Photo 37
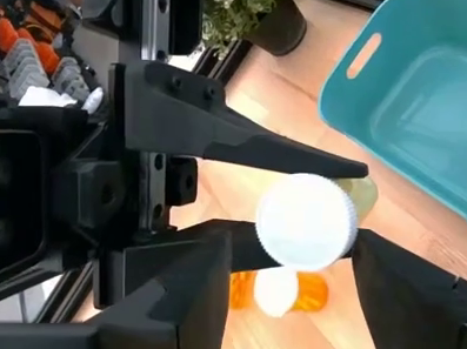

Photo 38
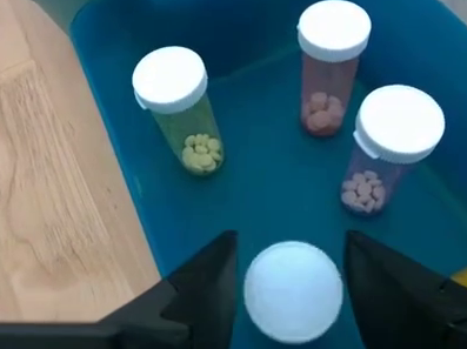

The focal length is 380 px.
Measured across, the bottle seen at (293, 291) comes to 1.0 inches.
